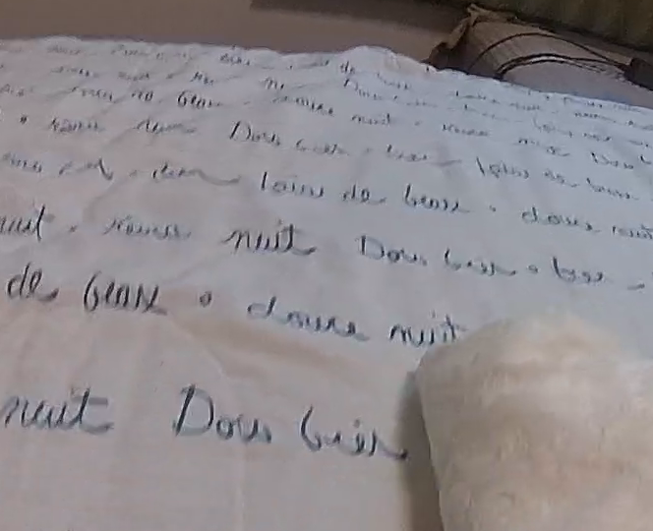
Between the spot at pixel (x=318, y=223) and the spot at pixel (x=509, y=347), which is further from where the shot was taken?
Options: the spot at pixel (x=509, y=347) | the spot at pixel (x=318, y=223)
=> the spot at pixel (x=318, y=223)
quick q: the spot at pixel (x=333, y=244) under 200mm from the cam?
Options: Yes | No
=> No
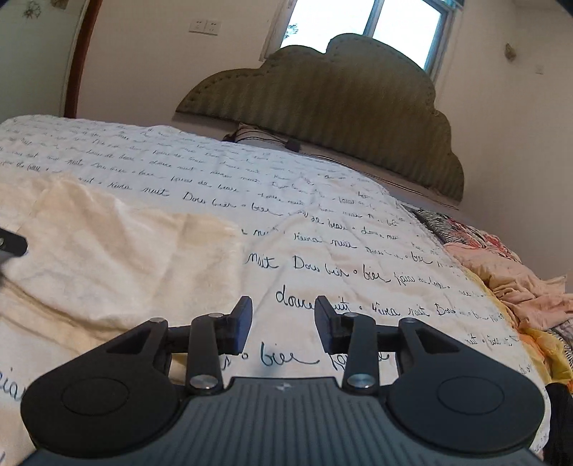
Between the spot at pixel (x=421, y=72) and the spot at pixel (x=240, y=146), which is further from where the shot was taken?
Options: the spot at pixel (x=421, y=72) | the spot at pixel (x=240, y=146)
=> the spot at pixel (x=421, y=72)
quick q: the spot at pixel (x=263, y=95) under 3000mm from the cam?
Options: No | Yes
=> Yes
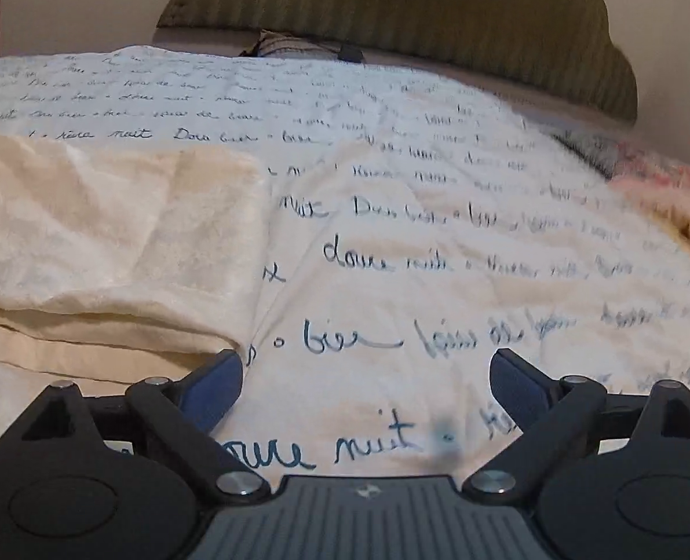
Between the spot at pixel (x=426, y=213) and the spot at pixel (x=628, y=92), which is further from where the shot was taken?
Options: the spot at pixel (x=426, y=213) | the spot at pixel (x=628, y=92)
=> the spot at pixel (x=628, y=92)
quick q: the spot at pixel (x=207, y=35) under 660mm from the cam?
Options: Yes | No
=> No
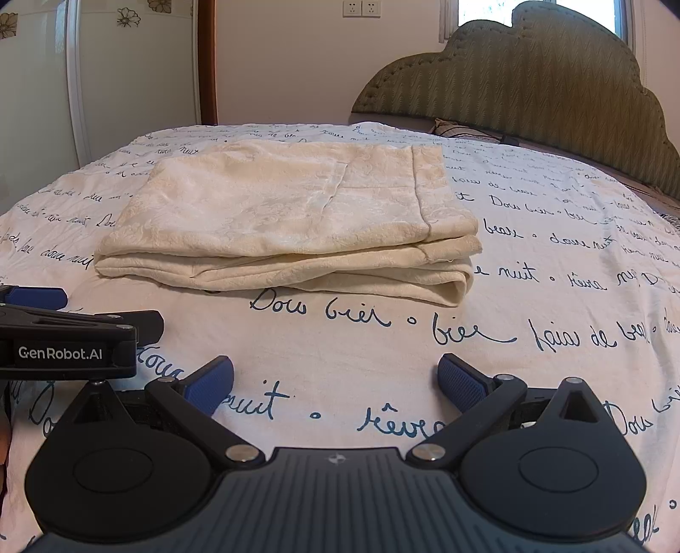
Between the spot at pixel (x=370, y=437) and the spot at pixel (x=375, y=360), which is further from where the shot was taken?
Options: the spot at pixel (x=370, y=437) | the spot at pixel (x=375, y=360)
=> the spot at pixel (x=375, y=360)
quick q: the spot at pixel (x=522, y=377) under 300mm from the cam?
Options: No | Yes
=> Yes
